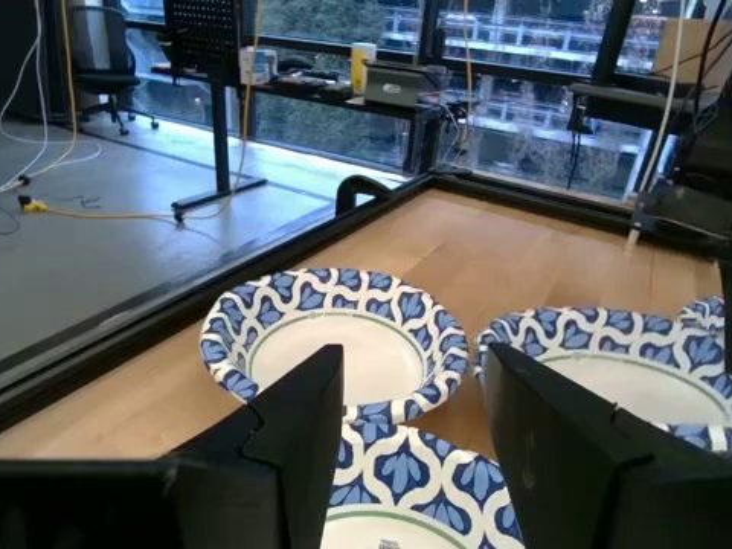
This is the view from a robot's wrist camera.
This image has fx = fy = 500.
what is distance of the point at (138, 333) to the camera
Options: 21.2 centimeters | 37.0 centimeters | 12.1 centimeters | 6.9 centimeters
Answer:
37.0 centimeters
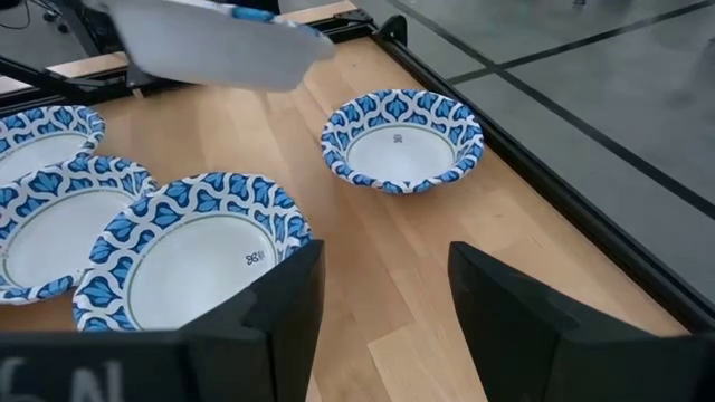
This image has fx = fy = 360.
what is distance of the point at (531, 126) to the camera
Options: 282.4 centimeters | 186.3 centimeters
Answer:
186.3 centimeters
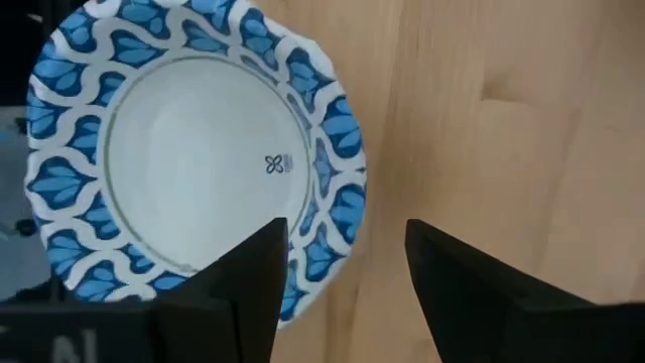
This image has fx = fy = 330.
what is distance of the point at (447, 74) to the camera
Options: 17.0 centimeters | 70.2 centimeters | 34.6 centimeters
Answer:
17.0 centimeters
